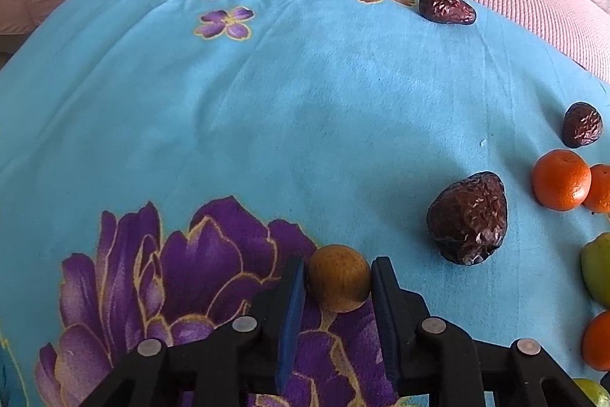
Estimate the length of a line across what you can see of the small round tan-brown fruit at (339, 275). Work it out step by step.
Actual span ≈ 2.6 cm
Edges: (339, 244), (339, 313)
Span in the image = 313 - 244 = 69 px
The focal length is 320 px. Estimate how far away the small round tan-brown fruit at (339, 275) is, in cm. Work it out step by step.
Depth = focal length * actual span / span in the image = 320 * 2.6 / 69 = 12.1 cm
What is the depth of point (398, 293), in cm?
9.5
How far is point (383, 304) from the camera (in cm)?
9.2
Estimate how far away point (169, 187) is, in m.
0.127
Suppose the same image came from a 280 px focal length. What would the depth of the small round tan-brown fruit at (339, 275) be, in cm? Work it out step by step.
Depth = focal length * actual span / span in the image = 280 * 2.6 / 69 = 10.6 cm
